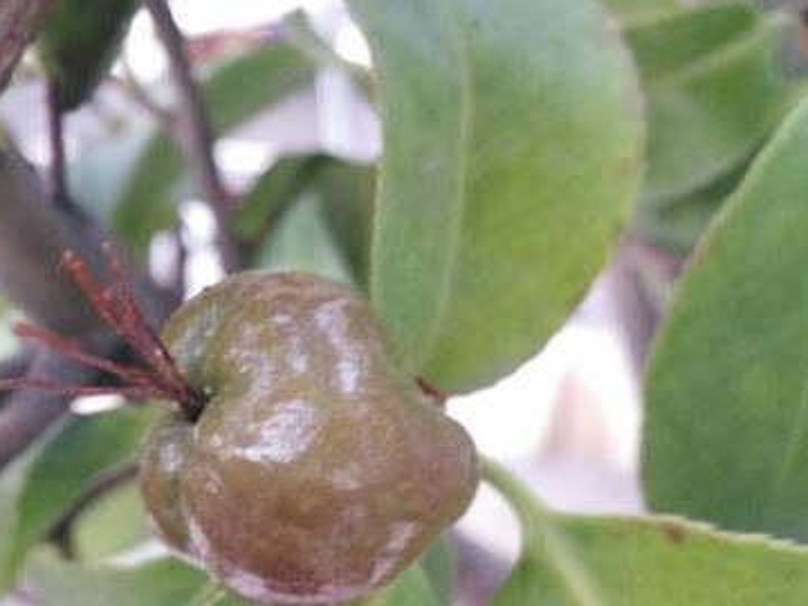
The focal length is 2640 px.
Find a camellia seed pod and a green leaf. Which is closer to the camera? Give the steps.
Camellia seed pod: pixel (299, 445), depth: about 21.5 cm
Green leaf: pixel (483, 129), depth: about 25.7 cm
Compare the depths: 21.5 < 25.7
Answer: camellia seed pod
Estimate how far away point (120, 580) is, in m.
0.278
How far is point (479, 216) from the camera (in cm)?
25.6
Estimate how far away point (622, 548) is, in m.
0.245
